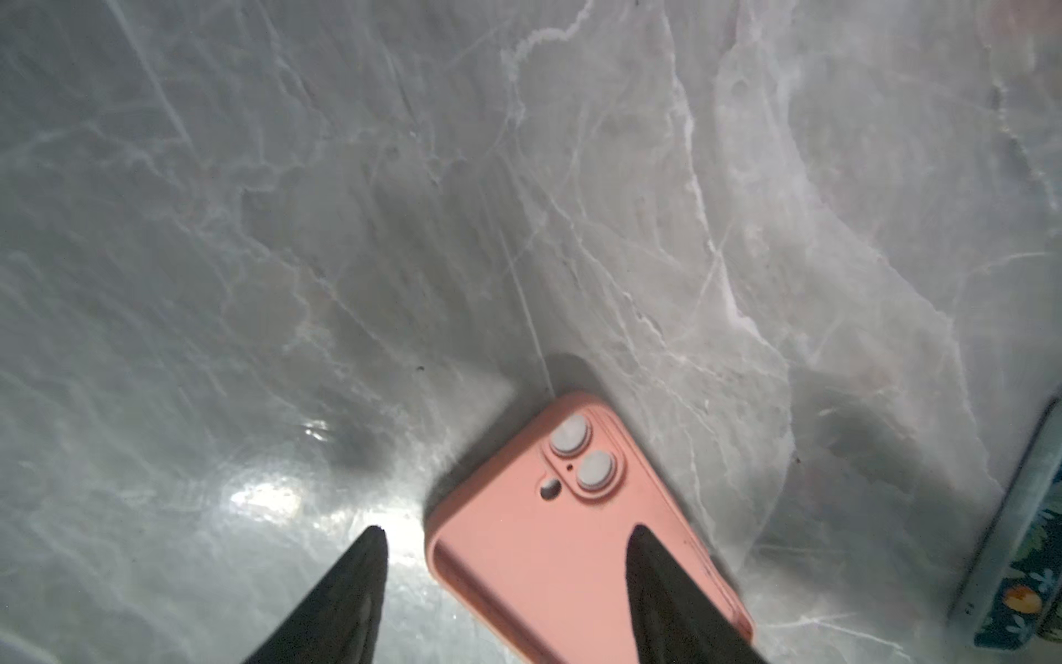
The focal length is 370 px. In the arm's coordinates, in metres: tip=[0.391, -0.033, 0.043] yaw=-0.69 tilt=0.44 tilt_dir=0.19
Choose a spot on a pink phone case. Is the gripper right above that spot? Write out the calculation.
Pink phone case: pixel (529, 556)
Going straight down, the gripper lands at: (483, 496)
Error right in the picture ≈ 0.018 m
Error up in the picture ≈ -0.028 m
Picture right, in the arm's axes = (cos(yaw), sin(yaw)) = (cos(-0.69), sin(-0.69)) = (0.771, -0.637)
Picture up, in the arm's axes = (-sin(yaw), cos(yaw)) = (0.637, 0.771)
Move = error right × picture right + error up × picture up = 0.018 × (0.771, -0.637) + (-0.028) × (0.637, 0.771) = (-0.004, -0.033) m
Goal = tip + move = (0.391, -0.033) + (-0.004, -0.033) = (0.387, -0.066) m
Distance to move = √((-0.004)² + (-0.033)²) = 0.033 m
Lined up (within 0.02 m)? 0.033 ≥ 0.02, so no
